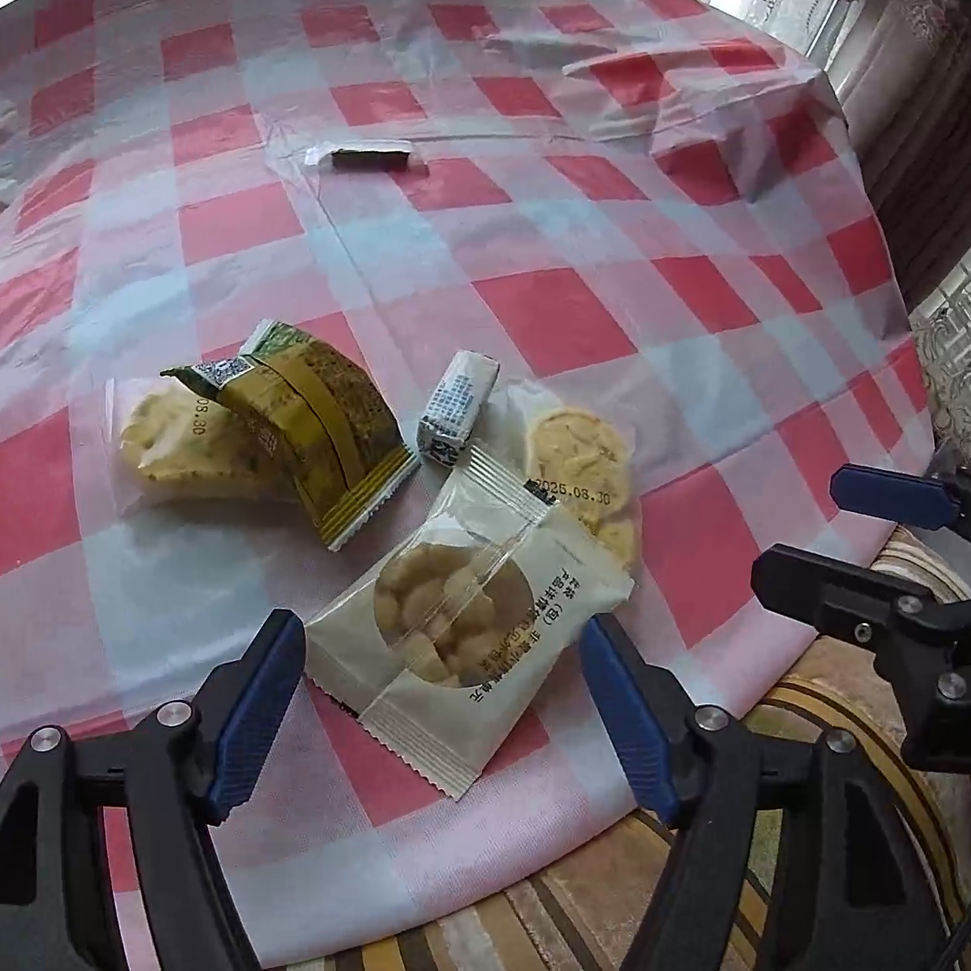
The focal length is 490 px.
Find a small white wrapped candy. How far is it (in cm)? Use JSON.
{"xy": [457, 409], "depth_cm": 14.1}
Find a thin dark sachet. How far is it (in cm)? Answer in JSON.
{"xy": [367, 158], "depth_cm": 21.8}
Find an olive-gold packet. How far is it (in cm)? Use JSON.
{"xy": [324, 428], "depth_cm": 11.8}
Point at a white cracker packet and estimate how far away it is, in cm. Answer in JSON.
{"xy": [465, 641], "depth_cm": 11.9}
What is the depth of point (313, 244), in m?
0.189
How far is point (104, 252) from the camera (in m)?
0.173
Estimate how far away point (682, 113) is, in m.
0.265
